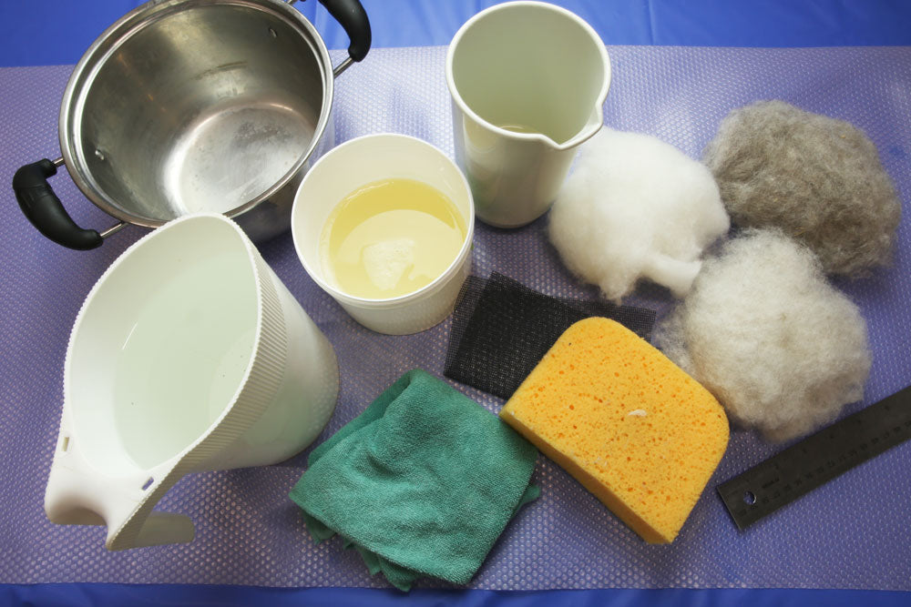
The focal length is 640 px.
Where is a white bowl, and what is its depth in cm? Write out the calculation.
Pixel: (365, 172)
Endpoints: (354, 139), (418, 330)
Size in pixels = sqrt((418 - 354)^2 + (330 - 139)^2) = 201 px
Real size ≈ 14.3 cm
Distance = focal length * real size / size in pixels = 640 * 14.3 / 201 = 45.5 cm
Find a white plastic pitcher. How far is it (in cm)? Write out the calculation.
Pixel: (181, 380)
Endpoints: (83, 522), (261, 257)
Size in pixels = sqrt((261 - 83)^2 + (522 - 257)^2) = 319 px
Real size ≈ 18.8 cm
Distance = focal length * real size / size in pixels = 640 * 18.8 / 319 = 37.7 cm
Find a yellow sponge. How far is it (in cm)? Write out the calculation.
Pixel: (622, 425)
Endpoints: (547, 352), (697, 496)
Size in pixels = sqrt((697 - 547)^2 + (496 - 352)^2) = 208 px
Real size ≈ 14.0 cm
Distance = focal length * real size / size in pixels = 640 * 14.0 / 208 = 43.1 cm
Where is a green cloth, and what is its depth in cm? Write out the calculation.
Pixel: (418, 482)
Endpoints: (298, 504), (535, 459)
Size in pixels = sqrt((535 - 298)^2 + (504 - 459)^2) = 241 px
Real size ≈ 17.0 cm
Distance = focal length * real size / size in pixels = 640 * 17.0 / 241 = 45.1 cm
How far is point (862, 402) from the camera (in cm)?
48.7
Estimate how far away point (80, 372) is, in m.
0.35
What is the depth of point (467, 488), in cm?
44.8
